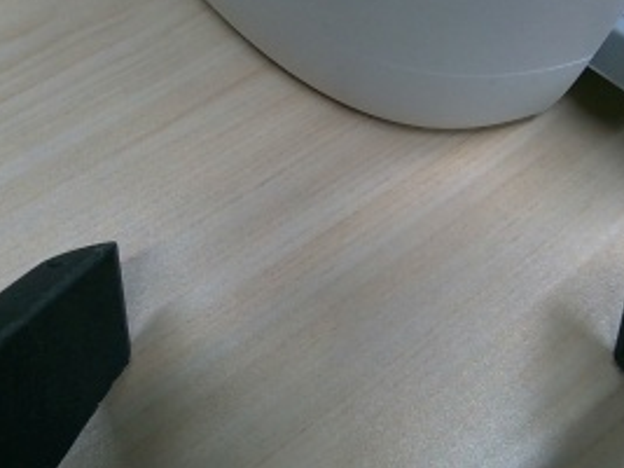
Give me the range from the camera to the spot at pixel column 181, row 221. In cm, please.
11.2
From where the camera stands, is the spot at pixel column 92, row 38 or the spot at pixel column 295, row 431 closer?
spot at pixel column 295, row 431
How far does the camera sit from the spot at pixel column 139, row 26? In cm, please.
14.0
What's the range from the camera to the spot at pixel column 398, row 445? In cm, please.
9.1
Now find how far the spot at pixel column 115, row 256 is from the spot at pixel column 139, row 26. In cm, please.
8.6
